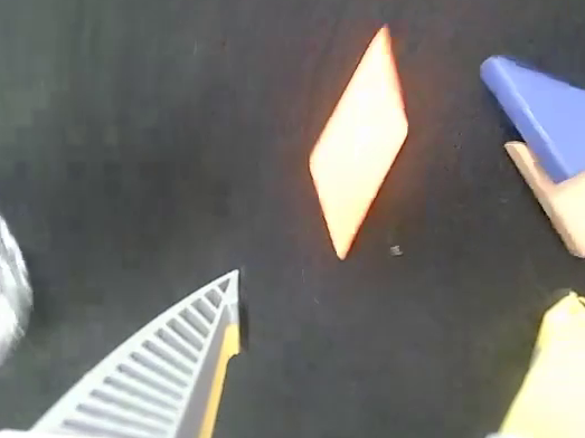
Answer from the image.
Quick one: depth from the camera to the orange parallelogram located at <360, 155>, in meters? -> Roughly 0.179 m
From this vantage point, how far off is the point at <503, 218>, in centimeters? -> Roughly 18.6 cm
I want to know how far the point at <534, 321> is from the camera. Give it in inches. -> Roughly 7.6 in
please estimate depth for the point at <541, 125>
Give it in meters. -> Roughly 0.173 m
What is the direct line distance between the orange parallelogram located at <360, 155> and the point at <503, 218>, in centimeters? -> Roughly 5.6 cm
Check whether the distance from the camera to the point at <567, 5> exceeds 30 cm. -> No
